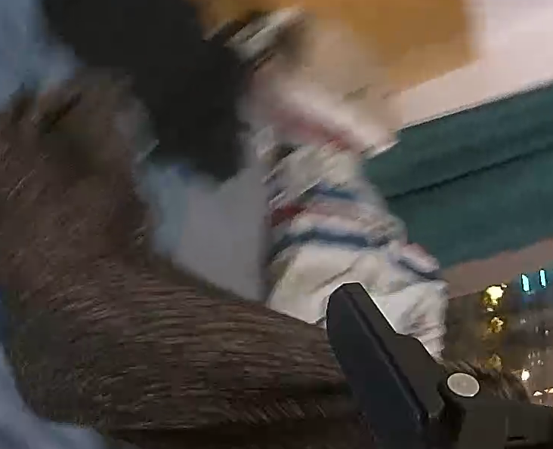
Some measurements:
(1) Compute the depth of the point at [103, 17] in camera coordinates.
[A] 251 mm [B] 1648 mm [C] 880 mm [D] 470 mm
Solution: [D]
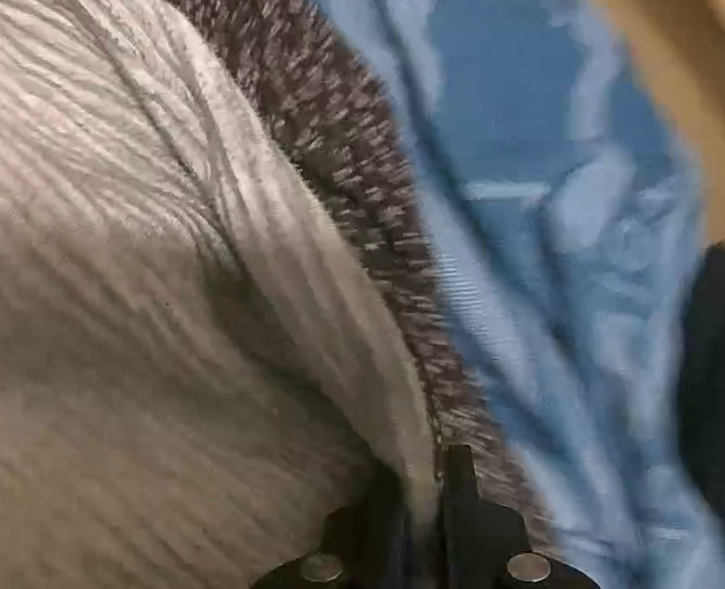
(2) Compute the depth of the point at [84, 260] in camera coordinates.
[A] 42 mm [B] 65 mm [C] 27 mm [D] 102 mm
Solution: [D]
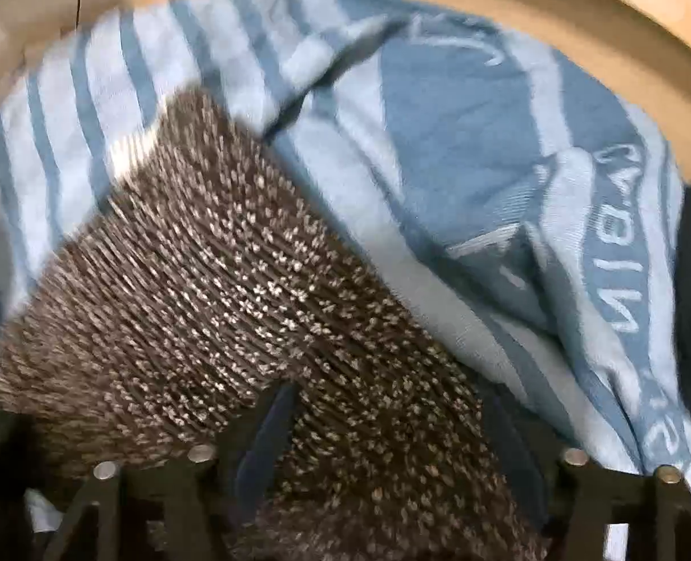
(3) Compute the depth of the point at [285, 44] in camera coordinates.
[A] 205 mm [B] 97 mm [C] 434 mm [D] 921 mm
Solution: [A]
